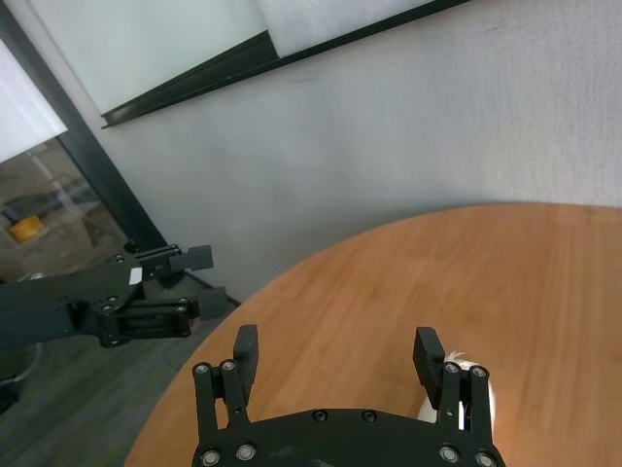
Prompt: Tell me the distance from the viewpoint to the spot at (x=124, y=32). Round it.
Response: 101 centimetres

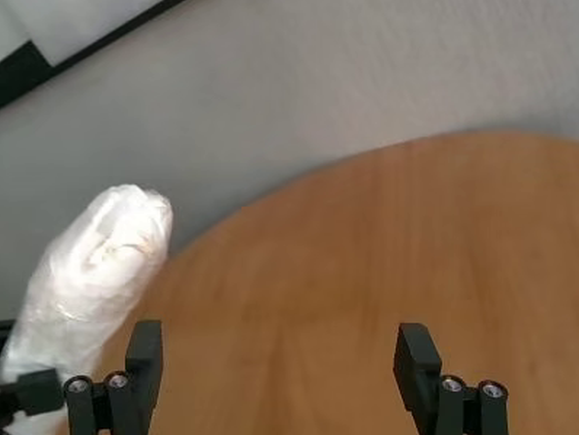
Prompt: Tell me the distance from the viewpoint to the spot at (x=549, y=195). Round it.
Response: 44 centimetres

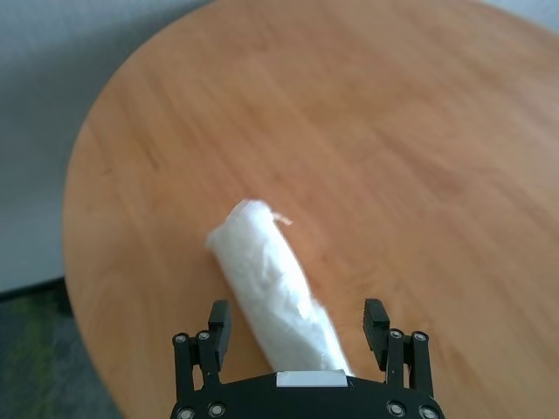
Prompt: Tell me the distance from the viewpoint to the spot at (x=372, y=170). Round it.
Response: 30 centimetres

